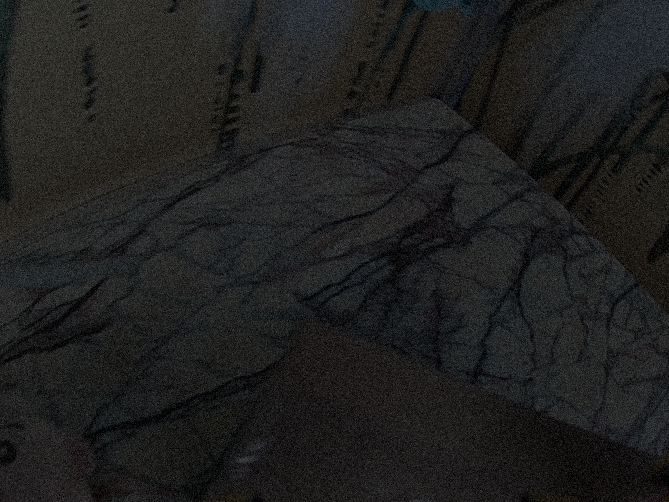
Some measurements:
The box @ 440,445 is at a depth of 202 millimeters.
